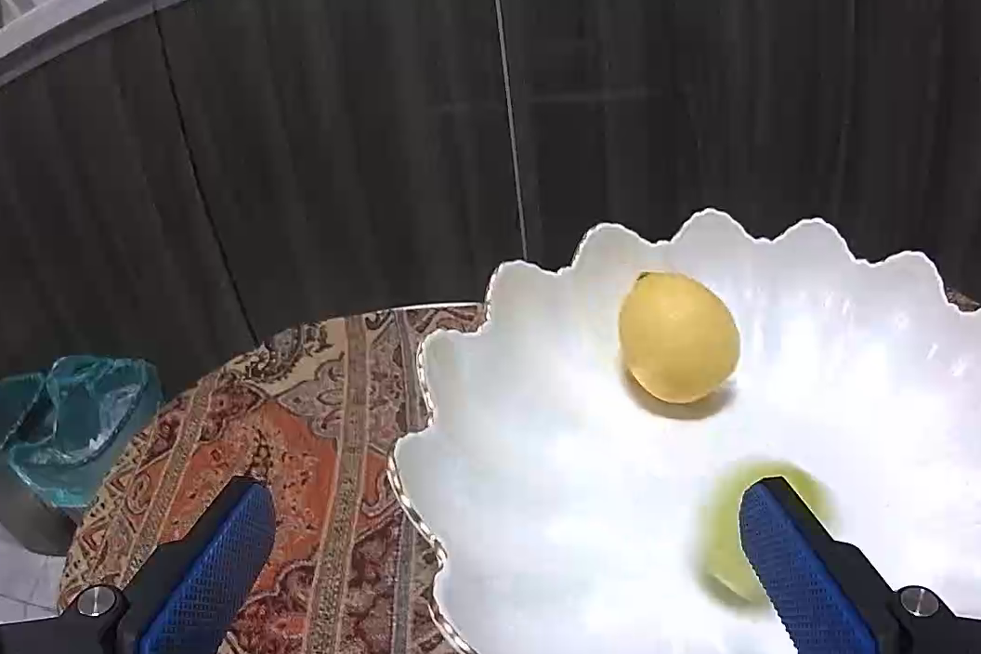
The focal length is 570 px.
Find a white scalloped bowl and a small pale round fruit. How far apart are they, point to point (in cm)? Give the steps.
White scalloped bowl: pixel (557, 494), depth ~ 22.8 cm
Small pale round fruit: pixel (681, 339), depth ~ 24.0 cm
Gap in the image plane ~ 8.4 cm
Depth gap = 24.0 - 22.8 = 1.2 cm
Total distance = sqrt(gap in the image plane**2 + depth gap**2) = sqrt(8.4**2 + 1.2**2) = 8.5 cm
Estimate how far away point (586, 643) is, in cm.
16.9
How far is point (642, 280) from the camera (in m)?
0.26
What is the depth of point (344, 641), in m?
0.19
